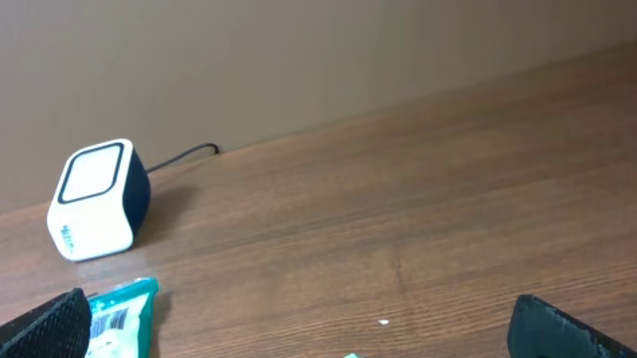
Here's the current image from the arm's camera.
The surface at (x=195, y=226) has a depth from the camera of 47.9 cm.
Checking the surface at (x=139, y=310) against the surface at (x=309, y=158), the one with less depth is the surface at (x=139, y=310).
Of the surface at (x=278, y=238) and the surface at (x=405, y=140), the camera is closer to the surface at (x=278, y=238).
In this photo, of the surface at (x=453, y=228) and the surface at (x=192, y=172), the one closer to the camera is the surface at (x=453, y=228).
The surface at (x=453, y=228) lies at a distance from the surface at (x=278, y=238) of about 16.1 cm.
